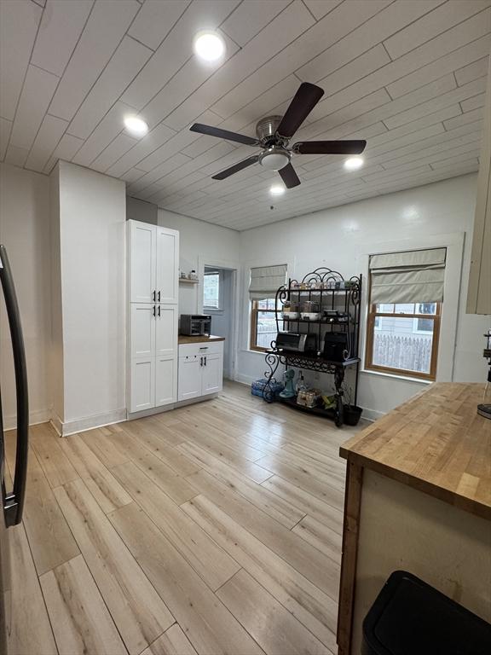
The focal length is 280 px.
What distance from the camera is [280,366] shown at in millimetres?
4664

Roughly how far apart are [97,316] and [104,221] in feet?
3.45

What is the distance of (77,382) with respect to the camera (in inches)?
120

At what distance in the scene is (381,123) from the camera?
6.84 ft

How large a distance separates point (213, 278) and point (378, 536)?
5430 mm

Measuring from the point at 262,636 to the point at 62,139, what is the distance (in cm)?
360

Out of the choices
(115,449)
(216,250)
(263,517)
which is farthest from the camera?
(216,250)

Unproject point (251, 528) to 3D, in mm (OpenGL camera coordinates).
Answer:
(41, -1295, -1828)

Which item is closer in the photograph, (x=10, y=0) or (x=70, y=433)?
(x=10, y=0)

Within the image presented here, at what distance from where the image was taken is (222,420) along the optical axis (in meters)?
3.54

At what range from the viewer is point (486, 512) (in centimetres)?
73

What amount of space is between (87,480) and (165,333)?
1776 mm

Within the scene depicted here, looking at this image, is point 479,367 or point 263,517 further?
point 479,367

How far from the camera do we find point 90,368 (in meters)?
3.12

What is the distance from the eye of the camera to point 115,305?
10.7 feet

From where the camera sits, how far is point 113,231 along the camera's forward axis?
125 inches

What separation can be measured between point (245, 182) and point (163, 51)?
1.67m

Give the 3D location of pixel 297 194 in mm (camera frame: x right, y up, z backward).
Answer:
(629, 1626, -3455)

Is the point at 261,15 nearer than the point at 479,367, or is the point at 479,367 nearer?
the point at 261,15

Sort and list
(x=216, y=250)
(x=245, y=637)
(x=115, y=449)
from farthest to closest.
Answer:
(x=216, y=250) > (x=115, y=449) > (x=245, y=637)

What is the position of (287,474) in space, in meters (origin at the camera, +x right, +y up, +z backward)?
(0.36, -1.26, -2.42)

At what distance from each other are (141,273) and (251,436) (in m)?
2.24

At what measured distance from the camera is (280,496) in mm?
2139
